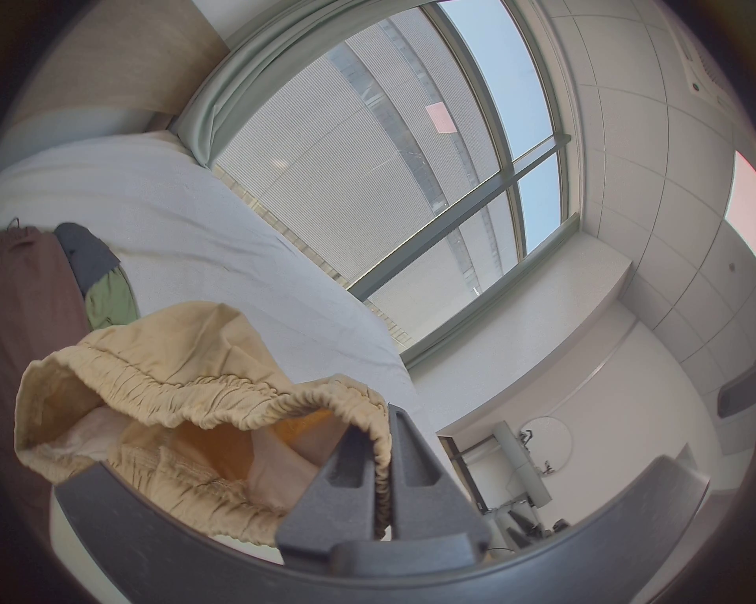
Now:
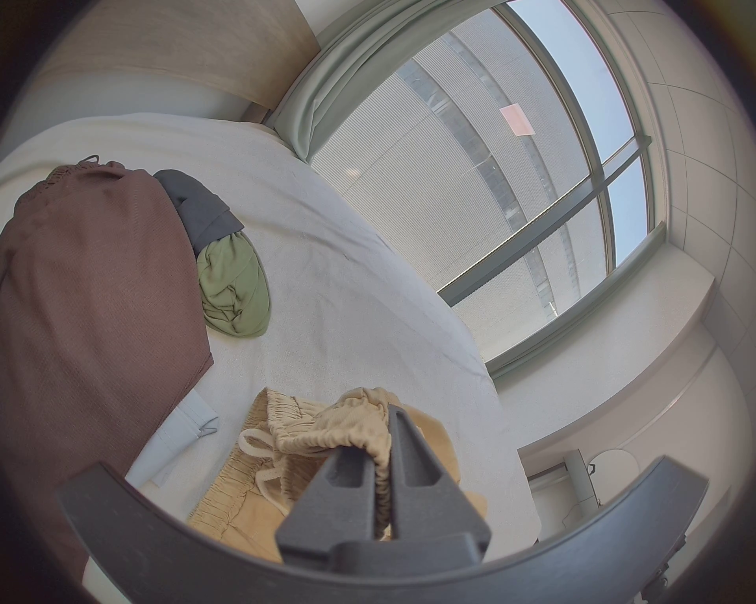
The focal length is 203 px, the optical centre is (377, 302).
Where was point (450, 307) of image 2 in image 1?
[364, 297]
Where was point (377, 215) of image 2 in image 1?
[281, 216]
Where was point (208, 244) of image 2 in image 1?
[91, 286]
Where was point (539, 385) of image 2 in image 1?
[458, 367]
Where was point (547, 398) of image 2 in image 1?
[467, 378]
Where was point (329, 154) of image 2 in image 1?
[232, 156]
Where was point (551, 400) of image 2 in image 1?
[471, 379]
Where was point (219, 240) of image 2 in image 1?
[99, 280]
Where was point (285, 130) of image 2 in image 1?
[186, 136]
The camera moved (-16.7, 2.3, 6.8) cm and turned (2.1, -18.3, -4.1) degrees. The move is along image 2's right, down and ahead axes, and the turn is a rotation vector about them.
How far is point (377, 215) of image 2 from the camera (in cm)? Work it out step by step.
Same point in image 1: (281, 216)
Lens distortion: too large to triangulate
Estimated depth ≈ 120.0 cm
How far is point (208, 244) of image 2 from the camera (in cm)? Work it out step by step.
Same point in image 1: (91, 286)
Lens distortion: too large to triangulate
Estimated depth ≈ 19.4 cm
